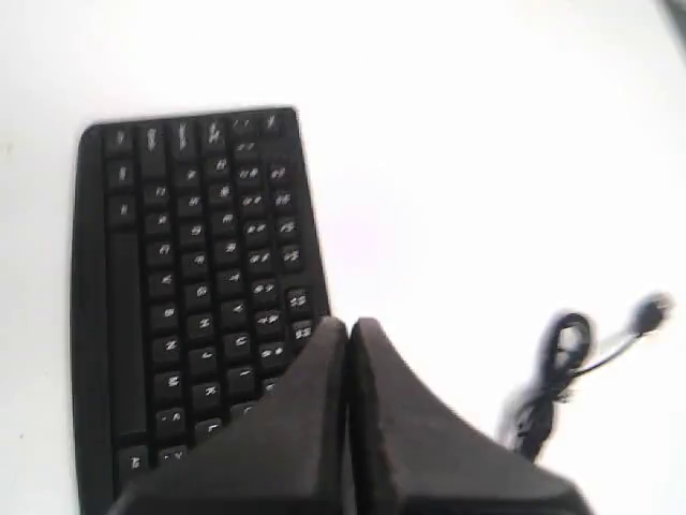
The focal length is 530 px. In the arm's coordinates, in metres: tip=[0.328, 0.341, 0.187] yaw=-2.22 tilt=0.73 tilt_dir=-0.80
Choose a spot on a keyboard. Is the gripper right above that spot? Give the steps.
Keyboard: at (181, 268)
Spot straight below the gripper: (291, 418)
Offset right in the image ~ -0.069 m
Offset up in the image ~ 0.082 m
Image right, in the arm's axes = (cos(yaw), sin(yaw)) = (cos(-2.22), sin(-2.22)) = (-0.605, -0.797)
Image up, in the arm's axes = (-sin(yaw), cos(yaw)) = (0.797, -0.605)
Move = offset right * image right + offset up * image up = -0.069 * (-0.605, -0.797) + 0.082 * (0.797, -0.605) = (0.107, 0.005) m
Target = tip + move = (0.328, 0.341) + (0.107, 0.005) = (0.435, 0.346) m
Distance to move = sqrt(0.107**2 + 0.005**2) = 0.107 m
Lined up (within 0.02 m)? 0.107 >= 0.02, so no
